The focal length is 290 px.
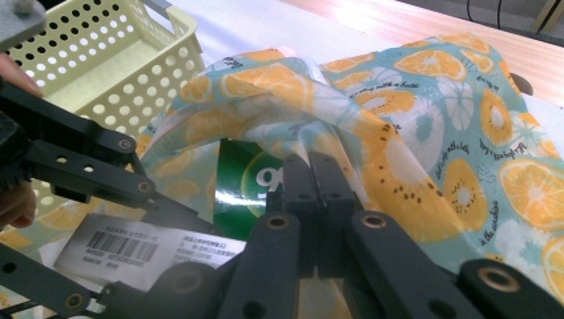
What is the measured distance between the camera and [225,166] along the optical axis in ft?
0.569

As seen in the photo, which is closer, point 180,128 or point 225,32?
point 180,128

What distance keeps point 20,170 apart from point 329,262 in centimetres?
12.4

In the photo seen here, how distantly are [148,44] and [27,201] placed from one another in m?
0.335

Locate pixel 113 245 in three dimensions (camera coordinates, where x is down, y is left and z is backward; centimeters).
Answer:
(3.9, 7.5, -12.9)

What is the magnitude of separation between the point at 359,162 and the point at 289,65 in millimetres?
64

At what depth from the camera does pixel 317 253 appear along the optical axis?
8.0cm

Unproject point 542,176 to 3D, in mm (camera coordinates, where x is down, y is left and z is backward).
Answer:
(12, -188, -207)

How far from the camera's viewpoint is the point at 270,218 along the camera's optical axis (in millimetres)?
72

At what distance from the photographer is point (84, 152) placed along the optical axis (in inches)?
5.22

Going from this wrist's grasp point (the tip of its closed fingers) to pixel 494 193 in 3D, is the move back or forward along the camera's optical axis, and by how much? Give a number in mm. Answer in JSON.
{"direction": "forward", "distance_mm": 86}

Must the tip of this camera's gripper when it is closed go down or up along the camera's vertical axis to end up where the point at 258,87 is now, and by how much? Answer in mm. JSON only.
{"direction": "up", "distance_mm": 38}

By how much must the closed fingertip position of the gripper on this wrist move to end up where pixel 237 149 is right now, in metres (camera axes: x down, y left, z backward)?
(-0.012, 0.036, -0.065)

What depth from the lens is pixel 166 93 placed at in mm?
280

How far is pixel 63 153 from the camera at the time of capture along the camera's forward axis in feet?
0.388

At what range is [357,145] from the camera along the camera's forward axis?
0.360ft

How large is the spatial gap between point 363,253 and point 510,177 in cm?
20.6

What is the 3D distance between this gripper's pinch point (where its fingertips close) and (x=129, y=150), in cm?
8.4

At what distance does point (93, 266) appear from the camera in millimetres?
124

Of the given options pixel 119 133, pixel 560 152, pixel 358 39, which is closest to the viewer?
pixel 119 133

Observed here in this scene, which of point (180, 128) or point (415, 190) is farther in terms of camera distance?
point (180, 128)

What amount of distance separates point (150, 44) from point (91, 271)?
0.361 meters

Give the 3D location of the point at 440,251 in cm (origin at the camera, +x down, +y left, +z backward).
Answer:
(3.3, -5.6, -10.1)

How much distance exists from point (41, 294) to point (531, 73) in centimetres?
40.7

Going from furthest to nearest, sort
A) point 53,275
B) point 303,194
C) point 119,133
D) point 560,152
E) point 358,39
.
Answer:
point 358,39
point 560,152
point 119,133
point 53,275
point 303,194

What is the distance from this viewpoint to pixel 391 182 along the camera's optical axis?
0.107m

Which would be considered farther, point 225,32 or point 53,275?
point 225,32
